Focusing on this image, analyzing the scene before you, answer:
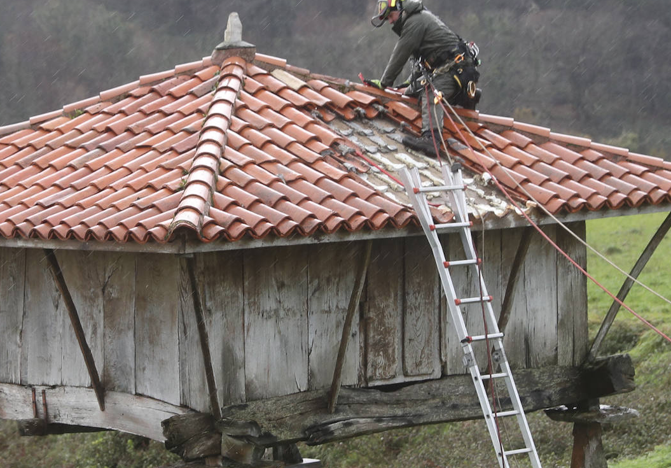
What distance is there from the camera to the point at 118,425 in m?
12.6

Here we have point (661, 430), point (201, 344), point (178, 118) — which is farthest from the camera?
point (661, 430)

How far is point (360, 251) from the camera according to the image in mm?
12316

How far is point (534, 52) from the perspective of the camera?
2659 inches

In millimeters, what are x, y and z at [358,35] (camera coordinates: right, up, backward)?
(755, 6538, -69219)

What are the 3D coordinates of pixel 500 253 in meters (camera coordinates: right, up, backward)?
(1.08, -0.12, -13.69)

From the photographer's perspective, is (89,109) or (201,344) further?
(89,109)

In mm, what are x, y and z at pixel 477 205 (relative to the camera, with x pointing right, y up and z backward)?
(829, 163, -12244)

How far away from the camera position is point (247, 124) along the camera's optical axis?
1251cm

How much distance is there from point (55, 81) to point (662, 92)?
19.0m

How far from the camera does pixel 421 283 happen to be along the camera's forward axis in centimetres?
1307

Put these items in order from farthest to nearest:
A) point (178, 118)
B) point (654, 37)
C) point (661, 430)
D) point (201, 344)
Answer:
point (654, 37)
point (661, 430)
point (178, 118)
point (201, 344)

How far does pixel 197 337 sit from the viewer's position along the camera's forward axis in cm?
1136

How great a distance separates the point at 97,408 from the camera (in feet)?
42.1

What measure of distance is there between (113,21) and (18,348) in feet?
183

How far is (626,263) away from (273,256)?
2715cm

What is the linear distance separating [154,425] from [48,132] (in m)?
3.21

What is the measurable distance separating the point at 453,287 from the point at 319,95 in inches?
74.5

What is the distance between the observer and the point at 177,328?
11.5 meters

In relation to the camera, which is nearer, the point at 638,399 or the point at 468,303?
the point at 468,303

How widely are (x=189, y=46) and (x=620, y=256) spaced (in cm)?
3137

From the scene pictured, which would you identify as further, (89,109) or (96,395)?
(89,109)

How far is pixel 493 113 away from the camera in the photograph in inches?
2506
